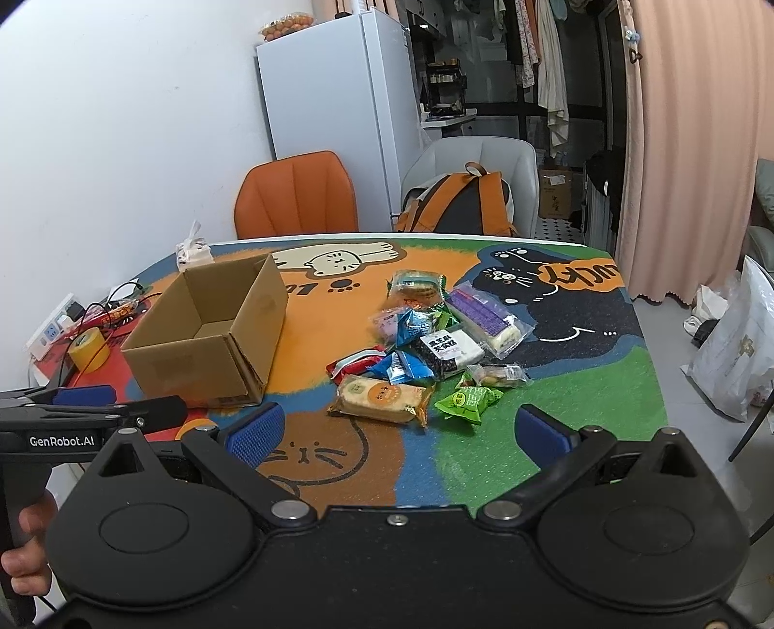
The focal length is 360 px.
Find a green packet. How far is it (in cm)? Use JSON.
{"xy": [466, 402], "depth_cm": 31.3}
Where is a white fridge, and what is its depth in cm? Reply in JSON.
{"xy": [337, 83], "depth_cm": 113.9}
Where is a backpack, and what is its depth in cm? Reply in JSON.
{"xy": [471, 202], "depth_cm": 95.3}
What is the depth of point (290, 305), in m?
0.56
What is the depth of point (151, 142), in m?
0.84
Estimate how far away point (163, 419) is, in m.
0.17
